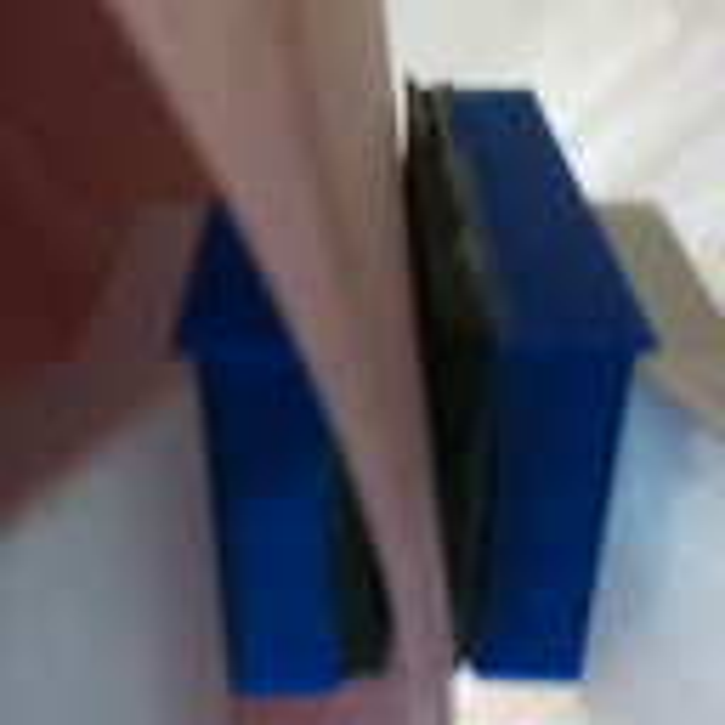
<question>Is the distance from the camera to pixel (535, 693) smaller than the distance from the camera to pixel (654, 53)? Reply YES or NO.</question>
<answer>NO.</answer>
<question>distance from camera to pixel (421, 70)? Answer in inches. A rough figure will do. Reply in plain English.</question>
<answer>About 12 inches from the camera.</answer>
<question>how far between pixel (421, 70) and pixel (688, 42)
Answer in inches. A rough figure will do. Reply in plain English.</question>
<answer>Approximately 4 inches.</answer>
